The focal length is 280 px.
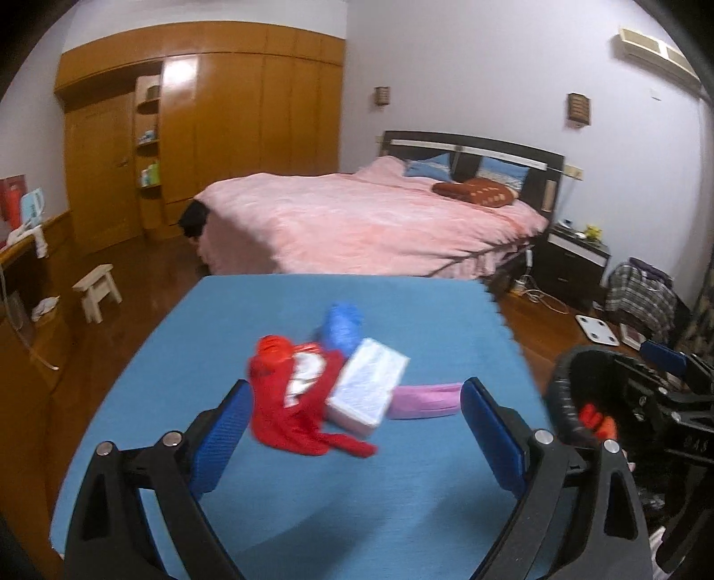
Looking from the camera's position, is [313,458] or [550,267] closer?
[313,458]

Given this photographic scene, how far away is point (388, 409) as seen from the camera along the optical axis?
0.267 m

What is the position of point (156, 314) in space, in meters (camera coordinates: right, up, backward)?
(-1.129, -0.059, -1.243)

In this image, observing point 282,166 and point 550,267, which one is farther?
point 282,166

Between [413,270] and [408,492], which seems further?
[413,270]

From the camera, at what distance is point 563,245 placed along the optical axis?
1412mm

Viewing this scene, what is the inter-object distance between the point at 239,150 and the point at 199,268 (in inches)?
62.61

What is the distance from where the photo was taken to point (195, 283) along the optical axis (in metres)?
1.567

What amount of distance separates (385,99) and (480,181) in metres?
1.696

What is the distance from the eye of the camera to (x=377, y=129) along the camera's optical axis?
2.701 metres

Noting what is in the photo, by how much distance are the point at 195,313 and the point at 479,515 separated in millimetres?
482

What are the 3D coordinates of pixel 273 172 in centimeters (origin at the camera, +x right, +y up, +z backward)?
(-98.6, 155.4, -285.4)

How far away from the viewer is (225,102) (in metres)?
2.047

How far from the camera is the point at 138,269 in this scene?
1721 millimetres

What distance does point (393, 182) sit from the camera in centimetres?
199.7

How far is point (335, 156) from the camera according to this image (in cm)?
328.5

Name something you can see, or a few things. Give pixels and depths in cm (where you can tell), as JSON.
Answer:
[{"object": "pink face mask", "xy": [424, 399], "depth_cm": 25.1}, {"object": "blue crumpled bag", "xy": [342, 328], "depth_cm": 31.9}, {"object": "blue table", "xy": [402, 312], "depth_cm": 44.0}, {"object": "small stool", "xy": [96, 286]}, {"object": "side counter", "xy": [18, 250]}, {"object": "pink bed", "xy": [366, 219], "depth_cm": 81.3}]

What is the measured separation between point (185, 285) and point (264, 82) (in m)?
2.428
